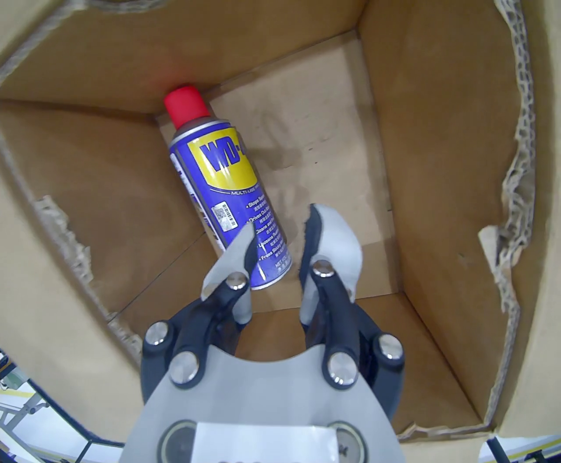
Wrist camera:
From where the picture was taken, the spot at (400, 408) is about 0.152 m away.
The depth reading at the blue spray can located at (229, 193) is 0.181 m.
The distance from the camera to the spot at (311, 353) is 0.060 m.
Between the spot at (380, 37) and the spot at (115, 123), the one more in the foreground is the spot at (380, 37).
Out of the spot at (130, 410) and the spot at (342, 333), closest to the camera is the spot at (342, 333).
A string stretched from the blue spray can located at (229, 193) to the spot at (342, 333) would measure 0.143 m.
